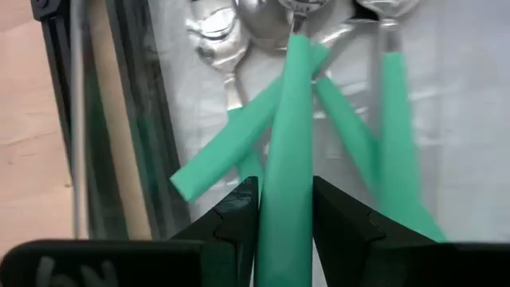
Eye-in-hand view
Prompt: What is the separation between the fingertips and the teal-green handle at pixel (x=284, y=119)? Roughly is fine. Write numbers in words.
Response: three centimetres

